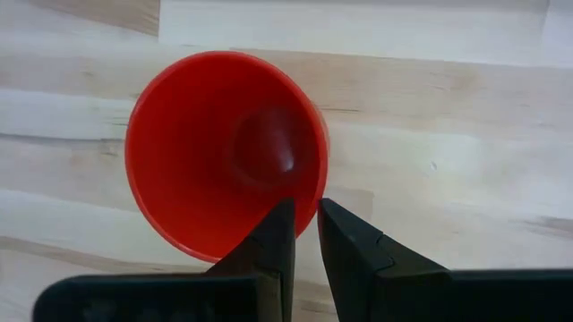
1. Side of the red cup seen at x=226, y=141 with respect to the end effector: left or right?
left
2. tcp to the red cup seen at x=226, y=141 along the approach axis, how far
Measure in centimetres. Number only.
8.0
